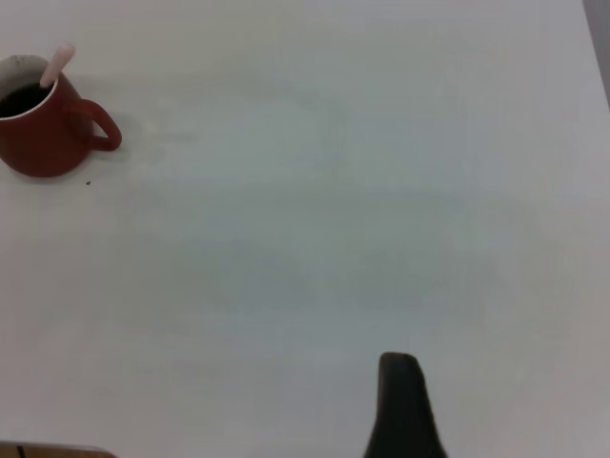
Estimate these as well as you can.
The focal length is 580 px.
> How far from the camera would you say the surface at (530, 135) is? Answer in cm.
approximately 60.6 cm
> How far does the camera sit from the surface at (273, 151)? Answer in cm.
approximately 60.0 cm
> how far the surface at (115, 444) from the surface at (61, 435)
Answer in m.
approximately 0.045 m
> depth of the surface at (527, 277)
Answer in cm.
approximately 53.0 cm
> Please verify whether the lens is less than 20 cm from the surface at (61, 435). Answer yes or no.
no
